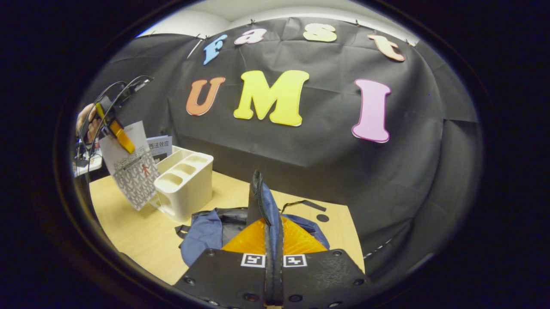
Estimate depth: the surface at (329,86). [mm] 465 mm
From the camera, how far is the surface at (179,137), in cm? 87.8 cm
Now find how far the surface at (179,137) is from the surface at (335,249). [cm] 114.4 cm
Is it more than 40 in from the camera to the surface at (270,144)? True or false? false
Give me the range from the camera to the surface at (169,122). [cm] 91.5 cm
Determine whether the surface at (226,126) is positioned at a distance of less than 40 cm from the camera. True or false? false
